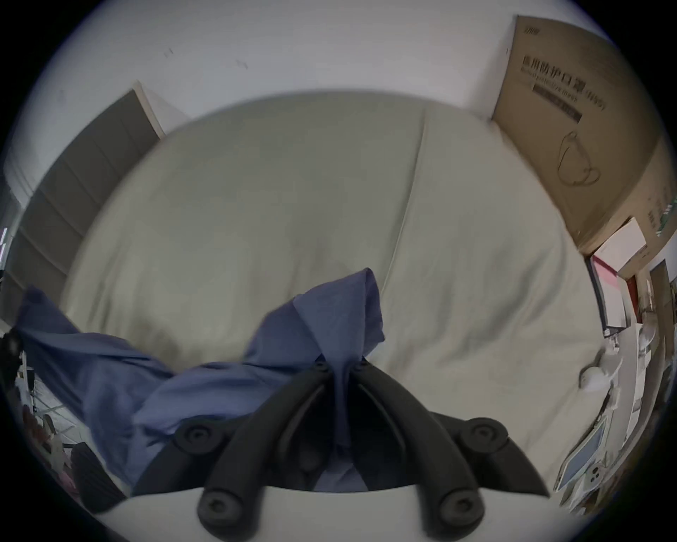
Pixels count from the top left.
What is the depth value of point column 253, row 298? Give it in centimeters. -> About 18.2 cm.
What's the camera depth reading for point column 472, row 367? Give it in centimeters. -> About 14.2 cm.
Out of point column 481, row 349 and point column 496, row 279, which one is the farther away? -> Point column 496, row 279.
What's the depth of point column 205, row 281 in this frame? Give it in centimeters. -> About 19.2 cm.
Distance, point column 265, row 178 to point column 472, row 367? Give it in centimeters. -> About 34.2 cm.
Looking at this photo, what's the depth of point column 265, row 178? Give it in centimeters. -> About 26.1 cm.
